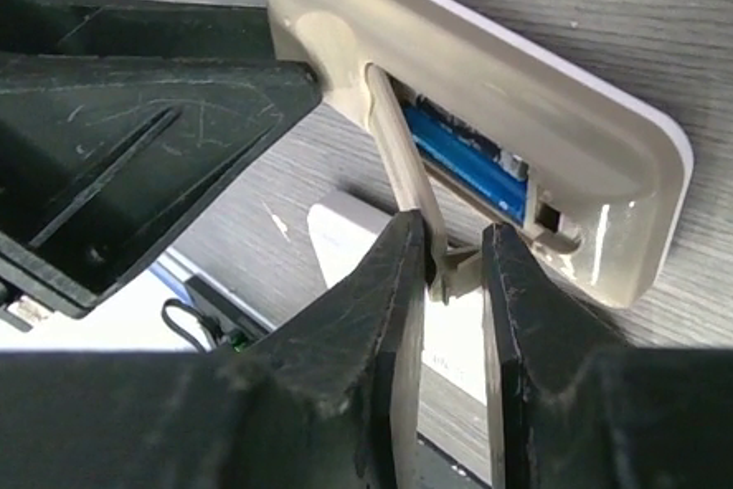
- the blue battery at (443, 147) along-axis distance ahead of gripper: 2.5 cm
